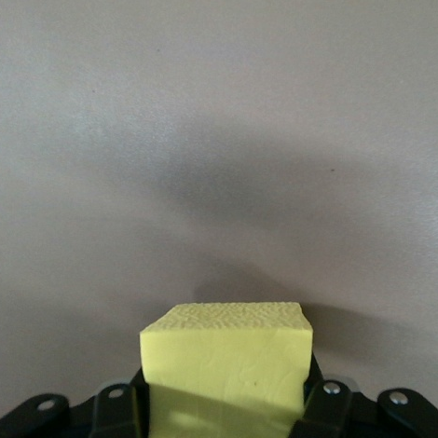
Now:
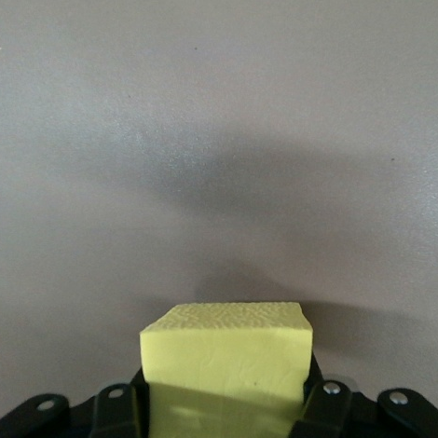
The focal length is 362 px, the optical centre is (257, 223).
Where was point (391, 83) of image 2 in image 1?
[339, 95]
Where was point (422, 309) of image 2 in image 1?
[355, 316]
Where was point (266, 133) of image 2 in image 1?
[219, 136]
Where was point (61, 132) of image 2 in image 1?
[28, 121]
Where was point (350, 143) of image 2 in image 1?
[297, 151]
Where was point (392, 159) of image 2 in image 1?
[335, 169]
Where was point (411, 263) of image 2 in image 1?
[347, 270]
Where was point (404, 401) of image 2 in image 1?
on the gripper
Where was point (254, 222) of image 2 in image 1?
[204, 220]
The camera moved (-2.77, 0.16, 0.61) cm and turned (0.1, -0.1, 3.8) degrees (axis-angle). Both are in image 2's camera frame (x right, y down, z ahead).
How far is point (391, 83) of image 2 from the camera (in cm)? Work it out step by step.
Match in image 1: (339, 95)
Lens distortion: small
Corrected for the turn = (339, 95) rotated by (-0.1, 0.1, -3.8) degrees = (331, 90)
Disparity in x = 331 - 391 = -60 px
Pixels from centre = 331 - 257 = 74 px
Depth = (focal length * move right - pixels from centre * move ahead) / disparity = (362 * (-2.77) - 74 * 0.61) / (-60) = (-1002.74 - 45.14) / (-60) = -1047.88 / (-60) = 17.5 cm
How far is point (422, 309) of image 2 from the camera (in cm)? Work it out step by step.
Match in image 1: (355, 316)
Lens distortion: small
Corrected for the turn = (355, 316) rotated by (-0.1, 0.1, -3.8) degrees = (362, 310)
Disparity in x = 362 - 422 = -60 px
Pixels from centre = 362 - 257 = 105 px
Depth = (focal length * move right - pixels from centre * move ahead) / disparity = (362 * (-2.77) - 105 * 0.61) / (-60) = (-1002.74 - 64.05) / (-60) = -1066.79 / (-60) = 17.8 cm
